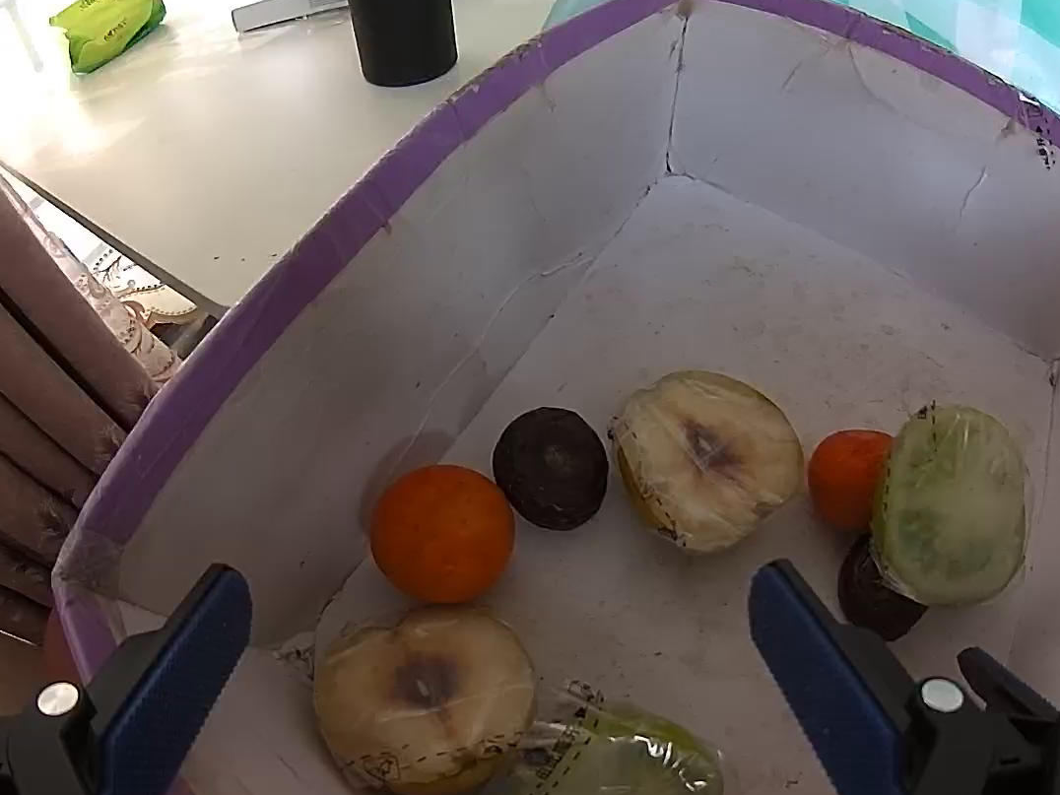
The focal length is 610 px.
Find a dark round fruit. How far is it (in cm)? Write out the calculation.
Pixel: (552, 469)
Opposite edges: (517, 418), (589, 520)
Size in pixels = sqrt((589 - 517)**2 + (520 - 418)**2) = 125 px
Physical size ~ 4.2 cm
Depth = focal length * physical size / size in pixels = 610 * 4.2 / 125 = 20.5 cm
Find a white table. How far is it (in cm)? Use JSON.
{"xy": [190, 127], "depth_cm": 35.8}
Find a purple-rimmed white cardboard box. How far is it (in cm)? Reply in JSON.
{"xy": [269, 344], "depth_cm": 12.9}
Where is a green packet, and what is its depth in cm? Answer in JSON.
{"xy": [106, 21], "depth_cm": 46.7}
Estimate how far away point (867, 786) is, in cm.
6.0
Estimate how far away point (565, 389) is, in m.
0.239
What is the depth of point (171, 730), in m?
0.071
